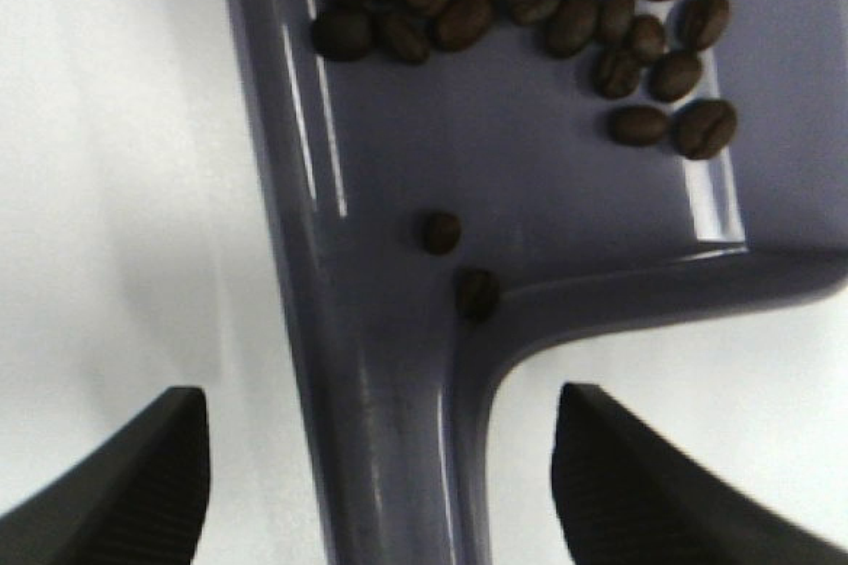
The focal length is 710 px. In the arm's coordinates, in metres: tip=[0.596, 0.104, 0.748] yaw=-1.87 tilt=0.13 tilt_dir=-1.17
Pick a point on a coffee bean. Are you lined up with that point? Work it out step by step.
Coffee bean: pixel (707, 124)
Where the gripper would land: (369, 385)
Gap right in the picture ≈ 0.061 m
Gap up in the picture ≈ 0.051 m
Picture right, in the arm's axes = (cos(yaw), sin(yaw)) = (cos(-1.87), sin(-1.87)) = (-0.295, -0.956)
Picture up, in the arm's axes = (-sin(yaw), cos(yaw)) = (0.956, -0.295)
Move = gap right · picture right + gap up · picture up = 0.061 · (-0.295, -0.956) + 0.051 · (0.956, -0.295) = (0.031, -0.073) m
New position = tip + move = (0.596, 0.104) + (0.031, -0.073) = (0.627, 0.031) m
Length of the move = √(0.031² + (-0.073)²) = 0.079 m
Lined up (within 0.02 m)? 0.079 ≥ 0.02, so no
